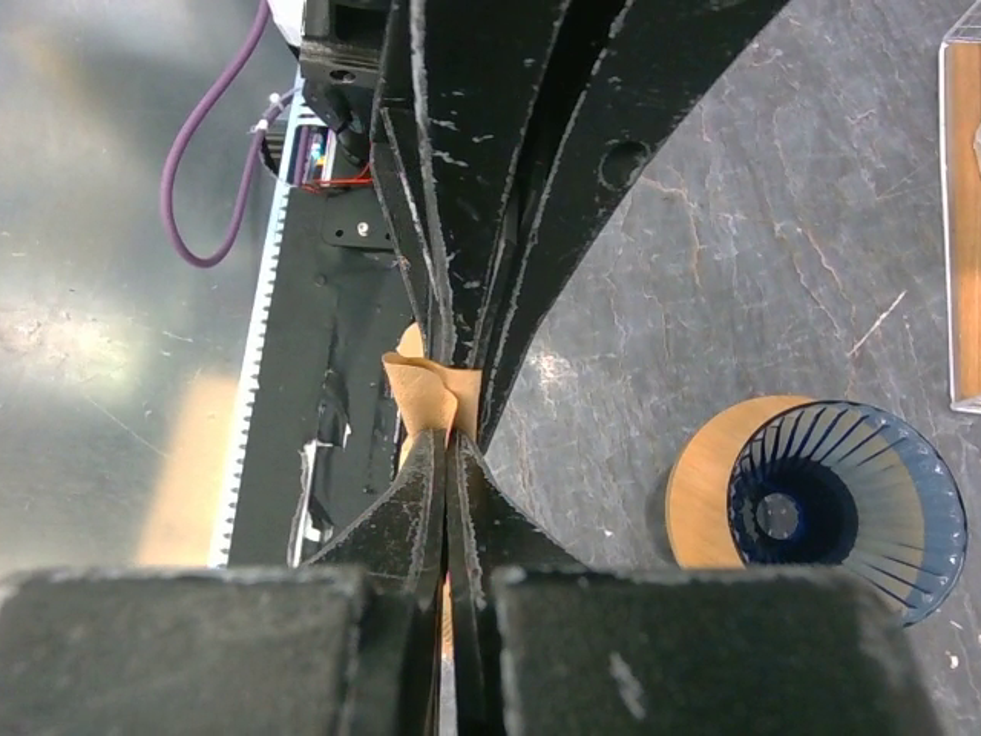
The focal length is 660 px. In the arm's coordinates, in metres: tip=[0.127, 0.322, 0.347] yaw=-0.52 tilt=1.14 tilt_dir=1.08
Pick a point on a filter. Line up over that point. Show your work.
Filter: at (843, 491)
Going straight down, the gripper lands at: (481, 512)
Gap right in the image ≈ 0.180 m
Gap up in the image ≈ 0.001 m
Image right, in the arm's axes = (cos(yaw), sin(yaw)) = (cos(-0.52), sin(-0.52)) = (0.868, -0.497)
Image up, in the arm's axes = (-sin(yaw), cos(yaw)) = (0.497, 0.868)
Move = gap right · image right + gap up · image up = 0.180 · (0.868, -0.497) + 0.001 · (0.497, 0.868) = (0.157, -0.089) m
Goal = tip + move = (0.127, 0.322) + (0.157, -0.089) = (0.284, 0.233) m
Distance to move = √(0.157² + (-0.089)²) = 0.180 m
Already lined up (within 0.02 m)? 0.180 ≥ 0.02, so no
